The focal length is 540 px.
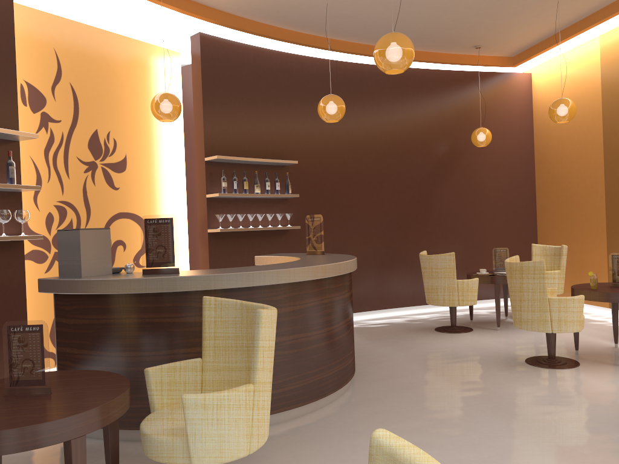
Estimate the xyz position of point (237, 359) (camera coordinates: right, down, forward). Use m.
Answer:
(-0.39, 0.70, 2.94)

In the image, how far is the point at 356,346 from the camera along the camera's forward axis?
20.2 ft

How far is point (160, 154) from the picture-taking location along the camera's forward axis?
6.89 meters

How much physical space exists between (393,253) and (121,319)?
5.28m

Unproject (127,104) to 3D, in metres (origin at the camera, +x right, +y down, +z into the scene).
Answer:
(-2.21, -1.55, 6.51)

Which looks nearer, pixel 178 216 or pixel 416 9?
pixel 416 9

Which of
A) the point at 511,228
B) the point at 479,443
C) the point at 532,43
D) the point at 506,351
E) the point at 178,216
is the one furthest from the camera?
the point at 511,228

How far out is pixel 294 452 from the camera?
3301 mm

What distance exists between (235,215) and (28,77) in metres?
2.72

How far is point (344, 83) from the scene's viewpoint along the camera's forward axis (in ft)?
25.8

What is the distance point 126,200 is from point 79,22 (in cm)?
206

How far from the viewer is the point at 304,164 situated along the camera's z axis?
295 inches

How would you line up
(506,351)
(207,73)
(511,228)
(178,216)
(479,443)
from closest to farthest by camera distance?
(479,443), (506,351), (207,73), (178,216), (511,228)

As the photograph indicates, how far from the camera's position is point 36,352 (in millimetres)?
2413

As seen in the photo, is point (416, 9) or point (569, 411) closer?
point (569, 411)

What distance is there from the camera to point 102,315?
3.58 m

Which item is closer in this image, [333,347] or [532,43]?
[333,347]

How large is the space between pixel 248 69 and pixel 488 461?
5498 millimetres

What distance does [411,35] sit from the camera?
7474 millimetres

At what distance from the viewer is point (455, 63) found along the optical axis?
835 centimetres

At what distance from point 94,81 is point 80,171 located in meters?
1.07

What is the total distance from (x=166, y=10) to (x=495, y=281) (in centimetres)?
506

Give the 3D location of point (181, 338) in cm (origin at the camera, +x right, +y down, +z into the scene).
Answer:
(-85, 70, 354)
